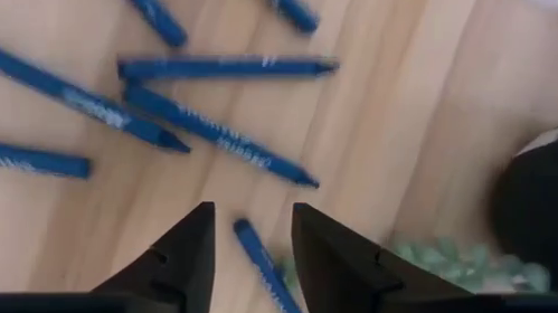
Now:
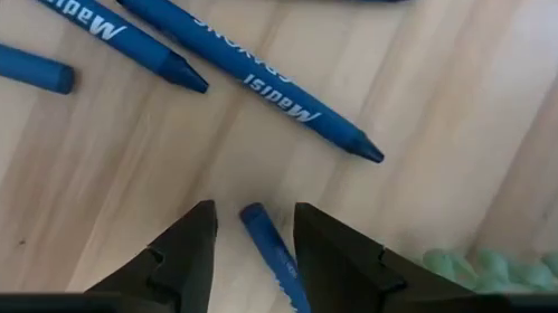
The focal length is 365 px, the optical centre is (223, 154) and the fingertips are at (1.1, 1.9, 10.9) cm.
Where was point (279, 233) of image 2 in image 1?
[259, 239]
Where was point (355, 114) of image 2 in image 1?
[297, 154]
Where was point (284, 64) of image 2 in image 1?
[243, 127]
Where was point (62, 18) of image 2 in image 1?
[84, 116]
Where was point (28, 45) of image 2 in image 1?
[55, 144]
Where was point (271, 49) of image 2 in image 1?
[233, 118]
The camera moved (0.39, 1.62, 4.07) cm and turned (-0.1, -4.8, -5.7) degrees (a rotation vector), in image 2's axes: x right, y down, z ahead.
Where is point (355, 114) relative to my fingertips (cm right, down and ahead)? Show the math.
Match in image 1: (297, 154)
Lens distortion: small
Without the rotation = (297, 154) rotated by (0.1, 4.8, 5.7) degrees = (329, 162)
Shift in y = 162 - 114 = 48 px
Pixels from centre = 162 - 154 = 8 px
Depth = (focal length * move down - pixels from centre * move ahead) / shift = (365 * 1.62 - 8 * 4.07) / 48 = (591.3 - 32.56) / 48 = 558.74 / 48 = 11.6 cm
Right of the camera = (x - centre x) * depth / focal length = (355 - 223) * 11.6 / 365 = 4.2 cm
Down from the camera = (y - centre y) * depth / focal length = (114 - 154) * 11.6 / 365 = -1.3 cm
From the fingertips = (right, down, depth) - fingertips = (4.2, -1.3, 11.6) - (1.1, 1.9, 10.9) = (3.1, -3.2, 0.7) cm
Is that point where the fingertips would close? no
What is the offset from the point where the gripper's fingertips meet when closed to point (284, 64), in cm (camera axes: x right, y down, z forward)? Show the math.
Match in image 1: (243, 127)
Lens distortion: small
Without the rotation = (243, 127) rotated by (0.1, 4.8, 5.7) degrees = (276, 130)
Shift in y = 130 - 64 = 66 px
Pixels from centre = 130 - 154 = -24 px
Depth = (focal length * move down - pixels from centre * move ahead) / shift = (365 * 1.62 - (-24) * 4.07) / 66 = (591.3 - (-97.68)) / 66 = 688.98 / 66 = 10.4 cm
Right of the camera = (x - centre x) * depth / focal length = (284 - 223) * 10.4 / 365 = 1.7 cm
Down from the camera = (y - centre y) * depth / focal length = (64 - 154) * 10.4 / 365 = -2.6 cm
From the fingertips = (right, down, depth) - fingertips = (1.7, -2.6, 10.4) - (1.1, 1.9, 10.9) = (0.6, -4.5, -0.5) cm
Is that point where the fingertips would close? no
